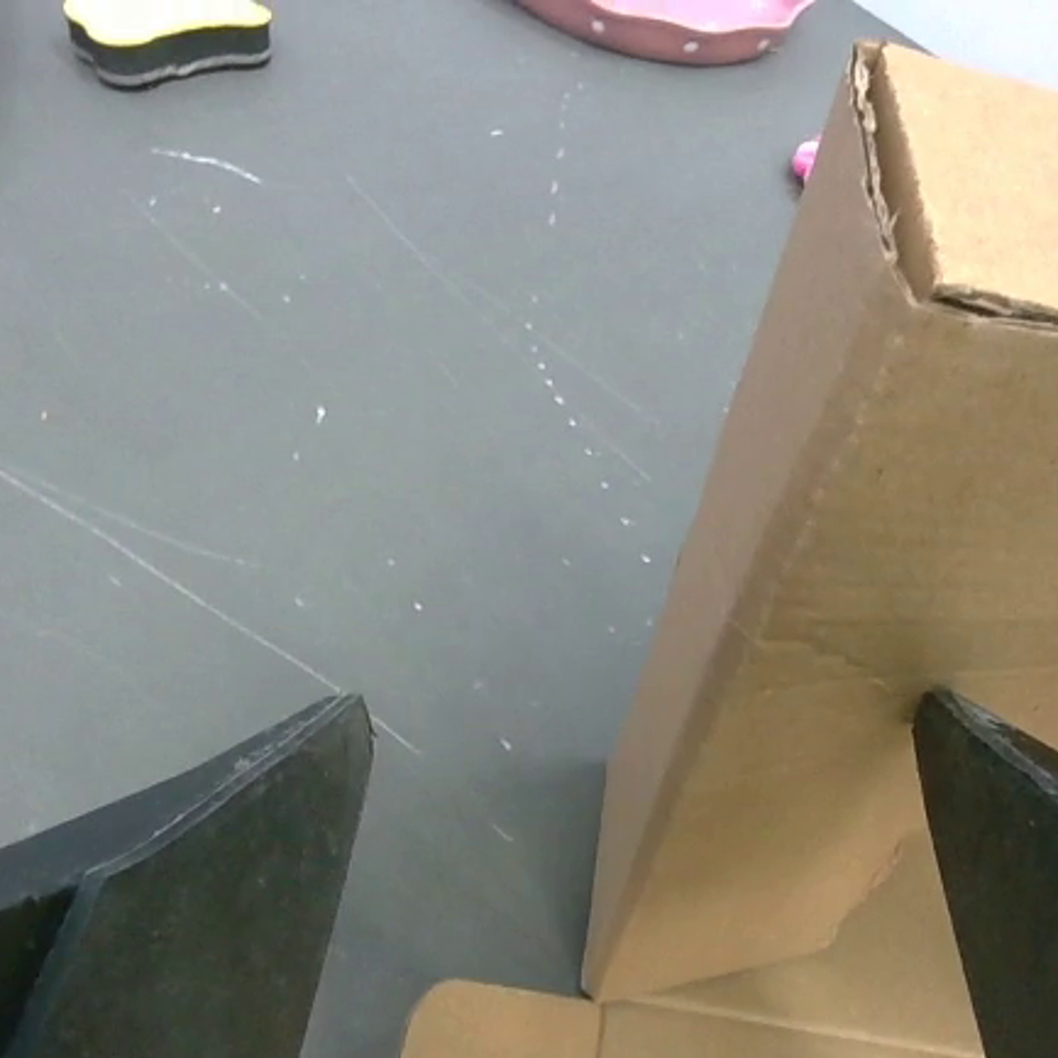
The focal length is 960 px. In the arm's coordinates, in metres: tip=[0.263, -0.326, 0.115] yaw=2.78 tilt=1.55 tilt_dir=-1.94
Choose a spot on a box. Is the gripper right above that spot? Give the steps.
Box: at (1056, 463)
Spot straight below the gripper: (639, 710)
Error right in the picture ≈ 0.029 m
Error up in the picture ≈ -0.006 m (as if seen from straight overhead; perspective puts the point's pixel above the landing spot)
Picture right, in the arm's axes = (cos(yaw), sin(yaw)) = (cos(2.78), sin(2.78)) = (-0.935, 0.354)
Picture up, in the arm's axes = (-sin(yaw), cos(yaw)) = (-0.354, -0.935)
Move = error right × picture right + error up × picture up = 0.029 × (-0.935, 0.354) + (-0.006) × (-0.354, -0.935) = (-0.025, 0.016) m
Goal = tip + move = (0.263, -0.326) + (-0.025, 0.016) = (0.238, -0.310) m
Distance to move = √((-0.025)² + 0.016²) = 0.030 m
Lined up (within 0.02 m)? 0.030 ≥ 0.02, so no
